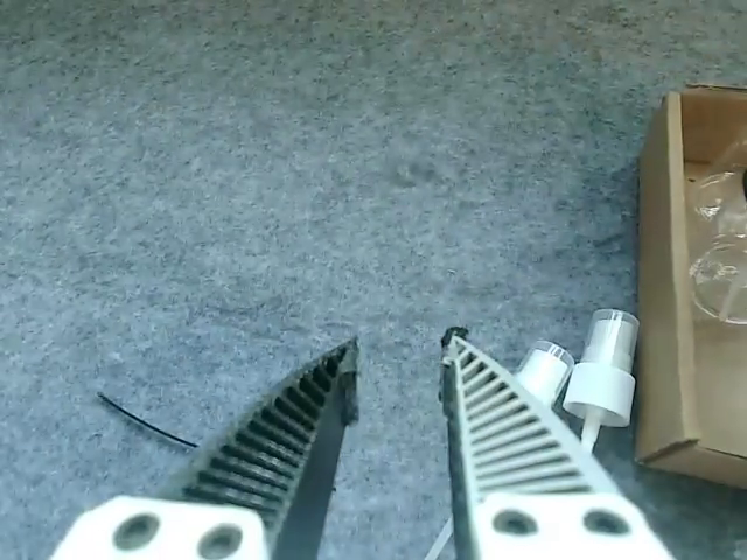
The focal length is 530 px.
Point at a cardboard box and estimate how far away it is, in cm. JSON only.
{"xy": [691, 355], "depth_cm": 16.9}
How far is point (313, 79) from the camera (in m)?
0.305
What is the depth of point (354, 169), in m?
0.271
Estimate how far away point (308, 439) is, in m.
0.102
